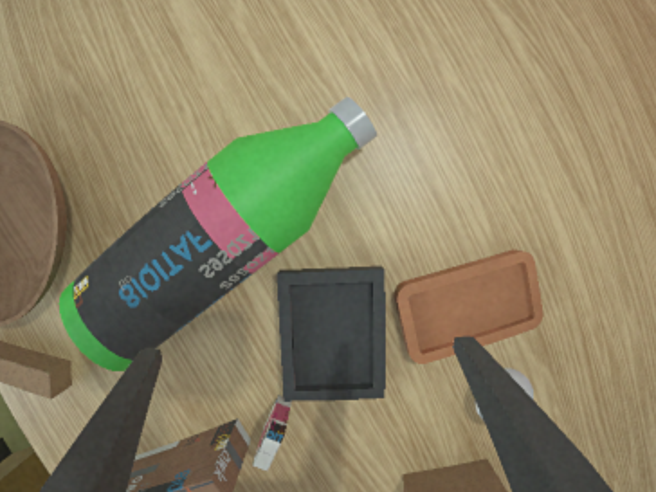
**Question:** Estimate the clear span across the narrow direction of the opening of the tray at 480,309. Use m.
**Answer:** approximately 0.042m

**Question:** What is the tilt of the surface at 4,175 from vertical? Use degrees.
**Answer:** approximately 58°

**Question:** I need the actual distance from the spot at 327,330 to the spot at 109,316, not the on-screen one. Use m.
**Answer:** approximately 0.140m

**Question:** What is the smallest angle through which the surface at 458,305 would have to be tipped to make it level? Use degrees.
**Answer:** approximately 0°

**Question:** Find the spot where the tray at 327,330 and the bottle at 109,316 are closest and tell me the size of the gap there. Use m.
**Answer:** approximately 0.012m

